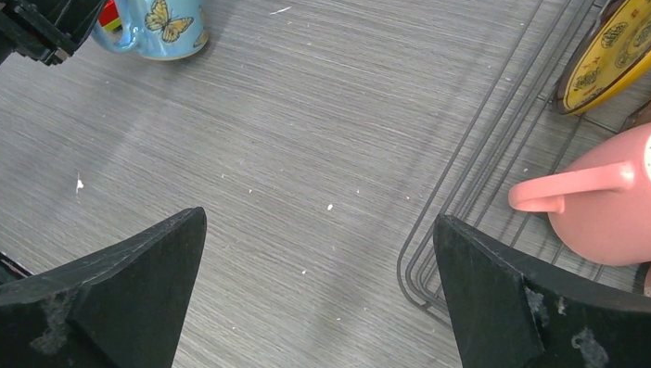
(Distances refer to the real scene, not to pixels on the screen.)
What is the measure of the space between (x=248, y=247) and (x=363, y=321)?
0.122m

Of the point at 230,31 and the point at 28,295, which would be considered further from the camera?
the point at 230,31

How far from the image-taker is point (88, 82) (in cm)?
47.3

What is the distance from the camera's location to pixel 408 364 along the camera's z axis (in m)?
0.315

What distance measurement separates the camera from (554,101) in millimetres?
333

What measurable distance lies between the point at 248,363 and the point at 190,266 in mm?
236

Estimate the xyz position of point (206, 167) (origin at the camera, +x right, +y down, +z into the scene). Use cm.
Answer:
(-12.1, -1.7, 40.5)

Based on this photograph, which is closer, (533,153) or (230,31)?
(533,153)

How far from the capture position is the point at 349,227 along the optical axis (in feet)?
1.176

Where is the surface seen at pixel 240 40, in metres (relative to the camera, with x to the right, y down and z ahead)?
(-0.096, -0.162, 0.448)

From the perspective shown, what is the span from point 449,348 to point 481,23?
306 millimetres

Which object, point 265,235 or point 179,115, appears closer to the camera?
point 265,235

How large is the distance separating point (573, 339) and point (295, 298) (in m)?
0.298

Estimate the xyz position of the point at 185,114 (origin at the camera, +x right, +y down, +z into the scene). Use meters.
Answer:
(-0.151, -0.075, 0.431)

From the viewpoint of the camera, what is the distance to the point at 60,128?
459 mm

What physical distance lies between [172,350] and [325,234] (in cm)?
24.0

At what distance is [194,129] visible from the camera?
1.388 feet

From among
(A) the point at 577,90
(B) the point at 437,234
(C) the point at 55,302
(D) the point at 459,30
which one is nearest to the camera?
(C) the point at 55,302

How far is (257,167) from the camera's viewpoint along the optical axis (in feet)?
1.294

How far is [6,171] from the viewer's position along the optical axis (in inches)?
17.86

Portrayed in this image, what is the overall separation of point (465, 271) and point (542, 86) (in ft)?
1.033

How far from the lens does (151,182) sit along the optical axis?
1.354 feet

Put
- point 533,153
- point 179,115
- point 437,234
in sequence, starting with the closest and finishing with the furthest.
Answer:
point 437,234, point 533,153, point 179,115
